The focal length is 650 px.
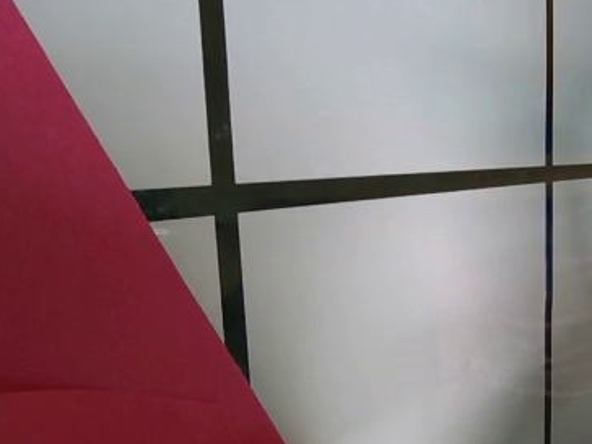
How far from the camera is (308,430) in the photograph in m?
0.101

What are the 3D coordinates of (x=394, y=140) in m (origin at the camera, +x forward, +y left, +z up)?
(0.114, -0.017, 0.014)

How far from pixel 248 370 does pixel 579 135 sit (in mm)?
121

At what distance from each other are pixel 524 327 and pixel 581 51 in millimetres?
75

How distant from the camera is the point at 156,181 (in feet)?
0.269

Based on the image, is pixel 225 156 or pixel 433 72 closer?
pixel 225 156

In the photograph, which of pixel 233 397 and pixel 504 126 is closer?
pixel 233 397

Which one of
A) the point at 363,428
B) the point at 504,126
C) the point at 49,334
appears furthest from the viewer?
the point at 504,126

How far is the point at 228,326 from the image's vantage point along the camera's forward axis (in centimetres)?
9.0

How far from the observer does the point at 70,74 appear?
0.075 metres

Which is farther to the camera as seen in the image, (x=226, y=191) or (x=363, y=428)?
(x=363, y=428)

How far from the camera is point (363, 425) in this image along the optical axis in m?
0.110

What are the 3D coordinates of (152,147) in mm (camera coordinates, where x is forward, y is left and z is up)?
(82, 18, 9)

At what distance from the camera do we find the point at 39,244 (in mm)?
69

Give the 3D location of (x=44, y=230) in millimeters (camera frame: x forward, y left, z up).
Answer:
(69, 26, -1)

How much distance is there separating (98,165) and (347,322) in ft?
0.166

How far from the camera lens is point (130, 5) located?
8.0 cm

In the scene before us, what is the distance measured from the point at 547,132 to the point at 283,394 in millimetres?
99

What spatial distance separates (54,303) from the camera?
6.9cm

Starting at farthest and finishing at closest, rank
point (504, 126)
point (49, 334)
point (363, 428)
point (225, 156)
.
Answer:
point (504, 126) > point (363, 428) > point (225, 156) > point (49, 334)

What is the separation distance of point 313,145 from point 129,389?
4.6 cm

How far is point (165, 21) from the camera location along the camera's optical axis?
0.271ft

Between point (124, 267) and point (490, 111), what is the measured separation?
0.299 ft
